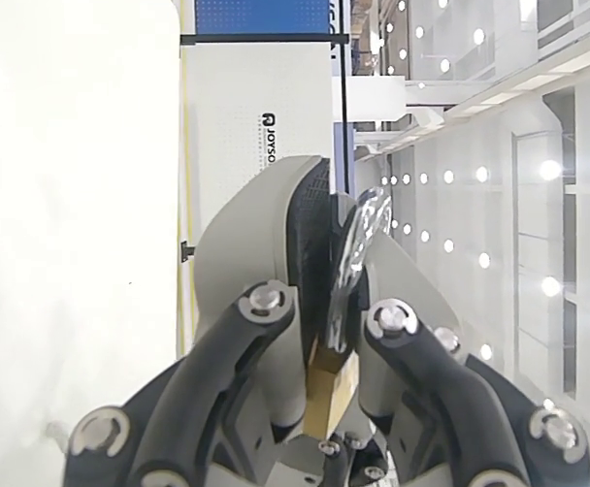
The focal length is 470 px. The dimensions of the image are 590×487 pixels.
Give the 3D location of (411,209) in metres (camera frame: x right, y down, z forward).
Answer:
(2.733, -0.802, 10.660)

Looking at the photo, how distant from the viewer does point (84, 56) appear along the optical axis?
34.8cm

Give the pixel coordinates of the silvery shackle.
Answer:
[354,237]

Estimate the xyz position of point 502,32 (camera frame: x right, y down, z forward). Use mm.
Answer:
(3422, -3489, 7112)

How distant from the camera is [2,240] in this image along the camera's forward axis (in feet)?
0.874

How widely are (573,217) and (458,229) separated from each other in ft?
9.200

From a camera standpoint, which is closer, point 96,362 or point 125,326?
point 96,362

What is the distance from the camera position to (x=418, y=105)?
30.305 feet

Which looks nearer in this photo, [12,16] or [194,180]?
[12,16]

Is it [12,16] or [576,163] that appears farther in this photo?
[576,163]

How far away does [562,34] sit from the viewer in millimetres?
6076

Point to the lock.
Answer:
(330, 392)

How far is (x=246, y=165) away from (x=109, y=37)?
8.823 ft

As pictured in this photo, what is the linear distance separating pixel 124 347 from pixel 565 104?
7748 mm

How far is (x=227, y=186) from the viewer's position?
3.103 m

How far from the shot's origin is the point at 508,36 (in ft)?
22.987

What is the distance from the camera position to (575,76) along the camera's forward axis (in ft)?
20.746

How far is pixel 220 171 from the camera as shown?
3084 mm

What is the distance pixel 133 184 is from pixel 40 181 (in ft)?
0.549
